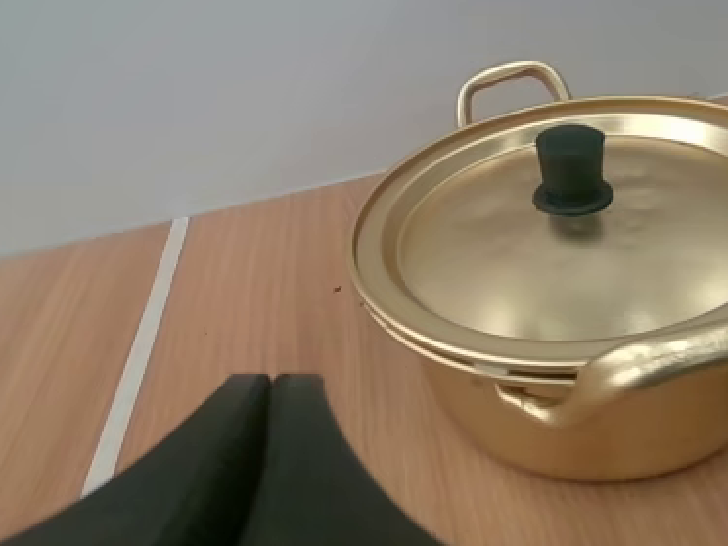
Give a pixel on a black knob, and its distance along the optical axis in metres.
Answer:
(572,171), 0.259 metres

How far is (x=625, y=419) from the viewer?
0.23 metres

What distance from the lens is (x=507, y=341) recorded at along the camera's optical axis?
8.94 inches

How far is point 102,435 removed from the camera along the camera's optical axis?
350mm

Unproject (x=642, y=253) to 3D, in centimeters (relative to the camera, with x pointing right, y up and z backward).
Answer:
(8.8, 0.6, -24.2)

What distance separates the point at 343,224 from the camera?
45.1 cm

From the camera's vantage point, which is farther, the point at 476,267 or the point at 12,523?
the point at 12,523

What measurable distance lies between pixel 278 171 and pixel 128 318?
135 mm

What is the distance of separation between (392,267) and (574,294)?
0.221 ft

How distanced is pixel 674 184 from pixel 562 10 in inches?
7.98

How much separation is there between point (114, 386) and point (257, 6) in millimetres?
221

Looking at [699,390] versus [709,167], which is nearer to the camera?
[699,390]

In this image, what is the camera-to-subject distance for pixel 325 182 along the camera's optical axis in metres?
0.49

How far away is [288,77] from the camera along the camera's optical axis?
450mm

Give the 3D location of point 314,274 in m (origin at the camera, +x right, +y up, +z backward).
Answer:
(-0.027, -0.001, -0.415)

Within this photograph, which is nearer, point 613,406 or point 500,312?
point 613,406

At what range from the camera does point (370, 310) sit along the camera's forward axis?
263 millimetres

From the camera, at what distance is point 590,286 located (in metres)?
0.24
